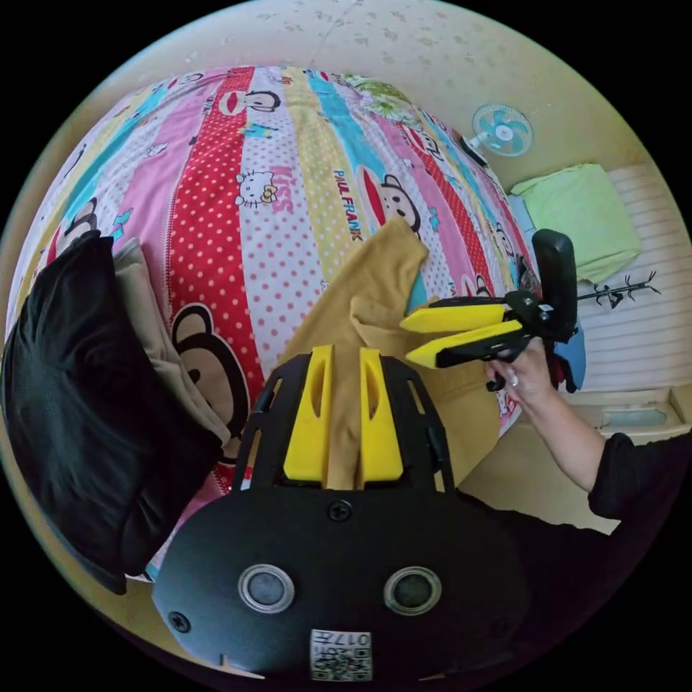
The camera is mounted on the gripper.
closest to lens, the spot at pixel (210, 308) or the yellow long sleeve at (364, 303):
The spot at pixel (210, 308)
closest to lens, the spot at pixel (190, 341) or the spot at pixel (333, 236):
The spot at pixel (190, 341)
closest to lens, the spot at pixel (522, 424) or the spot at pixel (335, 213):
The spot at pixel (335, 213)
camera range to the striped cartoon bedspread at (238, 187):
21.3 cm
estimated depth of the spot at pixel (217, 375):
20.3 cm
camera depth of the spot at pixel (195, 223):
18.9 cm
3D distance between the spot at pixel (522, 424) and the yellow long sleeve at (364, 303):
205.3 cm
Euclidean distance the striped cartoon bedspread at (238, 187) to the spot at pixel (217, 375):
27.0 cm
